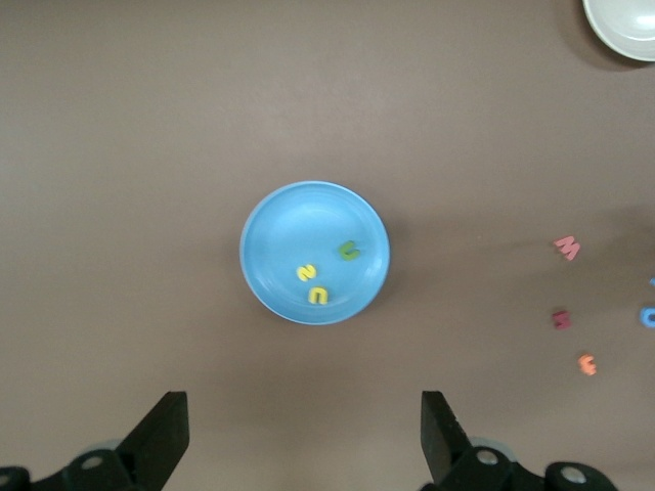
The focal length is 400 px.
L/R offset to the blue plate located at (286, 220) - 51 mm left
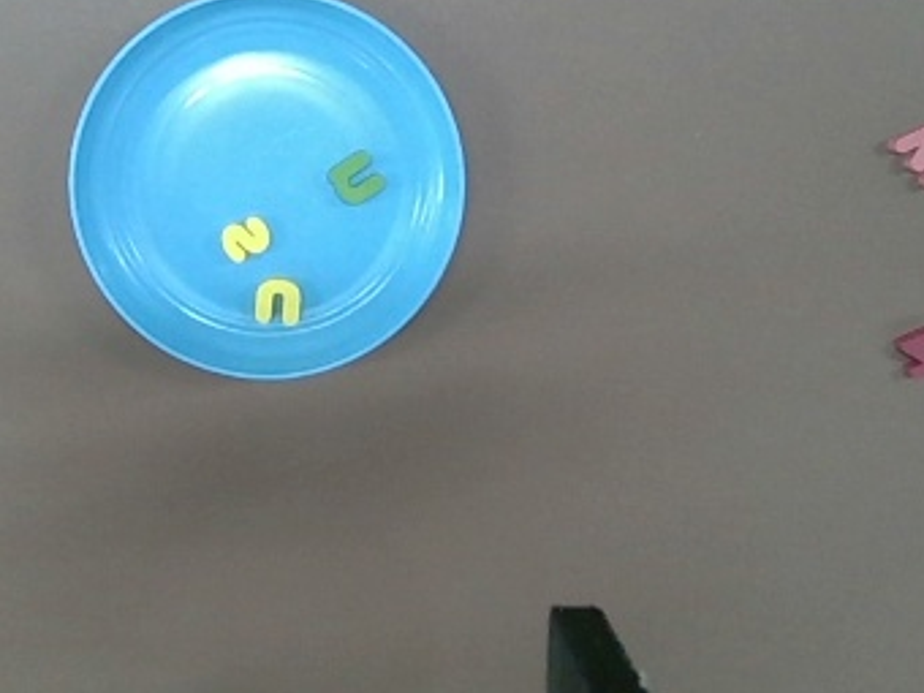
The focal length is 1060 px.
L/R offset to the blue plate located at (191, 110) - 49 mm left
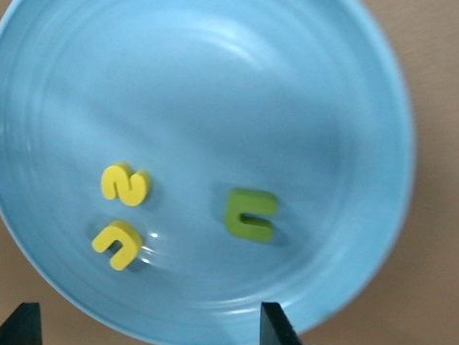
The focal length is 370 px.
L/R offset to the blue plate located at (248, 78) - 43 mm right
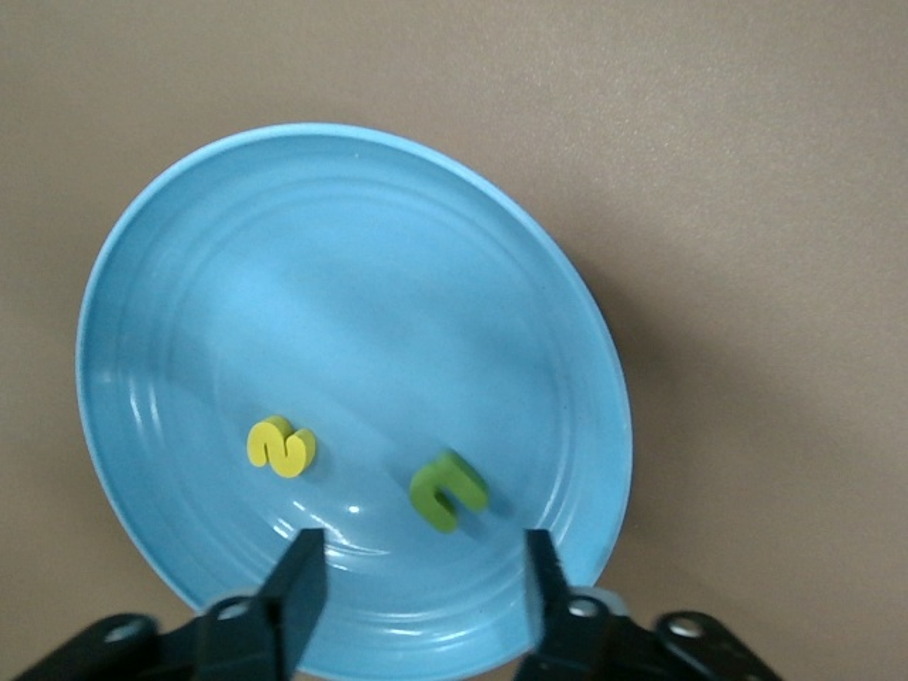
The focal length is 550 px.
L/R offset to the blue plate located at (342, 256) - 29 mm left
